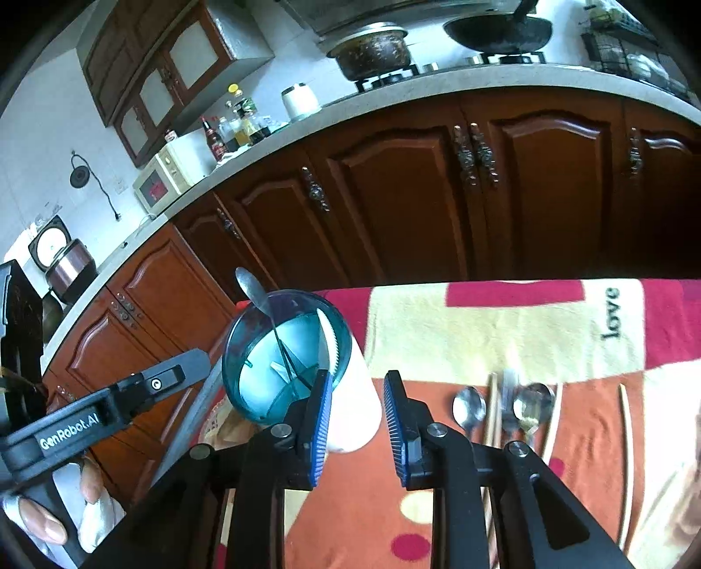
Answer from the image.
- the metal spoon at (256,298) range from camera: 8.8 in.
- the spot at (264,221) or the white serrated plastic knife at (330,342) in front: The white serrated plastic knife at (330,342).
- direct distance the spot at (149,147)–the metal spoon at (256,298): 63.2 in.
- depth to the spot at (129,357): 32.2 in.
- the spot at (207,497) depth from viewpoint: 1.9 in.
